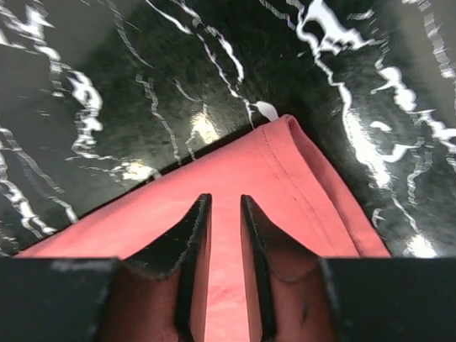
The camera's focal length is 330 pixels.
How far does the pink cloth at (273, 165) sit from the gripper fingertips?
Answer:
About 67 millimetres straight-line.
